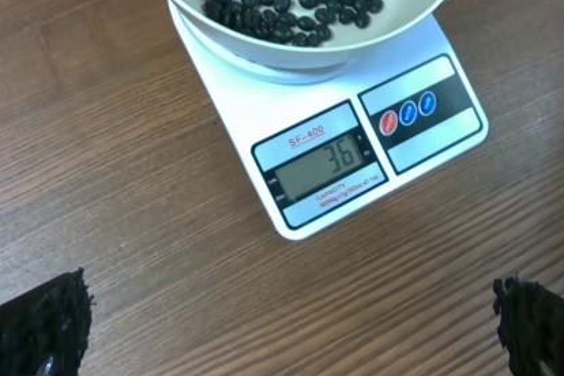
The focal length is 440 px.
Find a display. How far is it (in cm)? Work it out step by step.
Location: (333, 161)
Edges: (283, 186), (357, 149)
Apparent size = √((357 - 283)² + (186 - 149)²) = 83 px
Real size ≈ 5.0 cm
Distance = focal length · real size / apparent size = 440 · 5.0 / 83 = 26.5 cm
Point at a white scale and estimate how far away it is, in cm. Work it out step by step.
Location: (341, 131)
Edges: (226, 126), (436, 21)
Apparent size = √((436 - 226)² + (126 - 21)²) = 235 px
Real size ≈ 14.9 cm
Distance = focal length · real size / apparent size = 440 · 14.9 / 235 = 27.9 cm
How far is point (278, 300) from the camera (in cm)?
26.3
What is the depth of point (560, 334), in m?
0.079
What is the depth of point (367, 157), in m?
0.267
